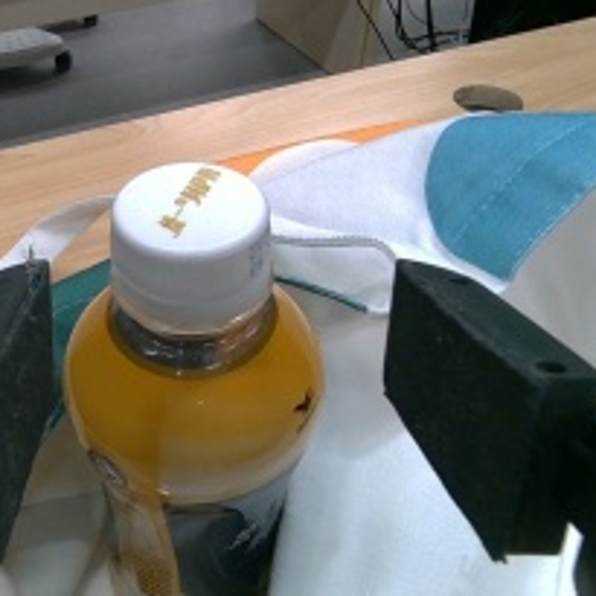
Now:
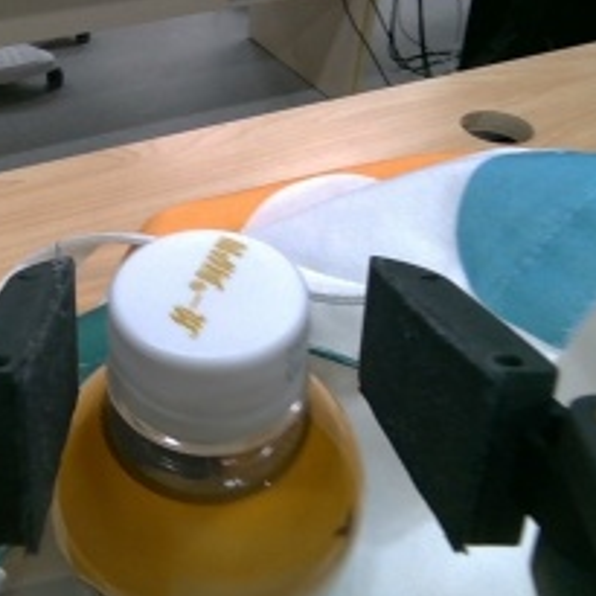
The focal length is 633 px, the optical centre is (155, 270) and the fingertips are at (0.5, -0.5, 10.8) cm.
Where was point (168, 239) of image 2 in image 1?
[160, 168]
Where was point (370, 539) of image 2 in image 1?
[343, 450]
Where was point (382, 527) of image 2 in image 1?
[354, 443]
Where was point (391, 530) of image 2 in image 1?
[361, 446]
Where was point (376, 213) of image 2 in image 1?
[357, 172]
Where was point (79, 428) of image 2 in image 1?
[85, 335]
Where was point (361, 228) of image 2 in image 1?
[343, 186]
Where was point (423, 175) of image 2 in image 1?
[398, 138]
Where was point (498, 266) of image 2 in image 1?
[460, 213]
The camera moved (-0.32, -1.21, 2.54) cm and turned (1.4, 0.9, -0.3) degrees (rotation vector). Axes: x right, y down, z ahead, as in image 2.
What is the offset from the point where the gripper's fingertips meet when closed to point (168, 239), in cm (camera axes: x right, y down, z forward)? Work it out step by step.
In image 1: (160, 168)
Lens distortion: small
Without the rotation = (160, 168) rotated by (-1.4, -0.9, 0.3) degrees = (151, 184)
Shift in y = 184 - 239 = -55 px
Pixels from centre = 184 - 270 = -86 px
Depth = (focal length × move down - pixels from centre × move ahead) / shift = (633 × (-1.21) - (-86) × 2.54) / (-55) = (-765.93 - (-218.44)) / (-55) = -547.49 / (-55) = 10.0 cm
Right of the camera = (x - centre x) × depth / focal length = (168 - 155) × 10.0 / 633 = 0.2 cm
Down from the camera = (y - centre y) × depth / focal length = (239 - 270) × 10.0 / 633 = -0.5 cm
Offset = (right, down, depth) - fingertips = (0.2, -0.5, 10.0) - (0.5, -0.5, 10.8) = (-0.3, 0.0, -0.8) cm
Would the fingertips close on that exact spot? yes
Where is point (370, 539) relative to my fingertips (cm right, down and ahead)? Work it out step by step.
In image 1: (343, 450)
Lens distortion: small
Without the rotation = (343, 450) rotated by (-1.4, -0.9, 0.3) degrees = (333, 467)
Shift in y = 467 - 539 = -72 px
Pixels from centre = 467 - 270 = 197 px
Depth = (focal length × move down - pixels from centre × move ahead) / shift = (633 × (-1.21) - 197 × 2.54) / (-72) = (-765.93 - 500.38) / (-72) = -1266.31 / (-72) = 17.6 cm
Right of the camera = (x - centre x) × depth / focal length = (370 - 155) × 17.6 / 633 = 6.0 cm
Down from the camera = (y - centre y) × depth / focal length = (539 - 270) × 17.6 / 633 = 7.5 cm
Offset = (right, down, depth) - fingertips = (6.0, 7.5, 17.6) - (0.5, -0.5, 10.8) = (5.5, 8.0, 6.8) cm
Would the fingertips close on that exact spot? no
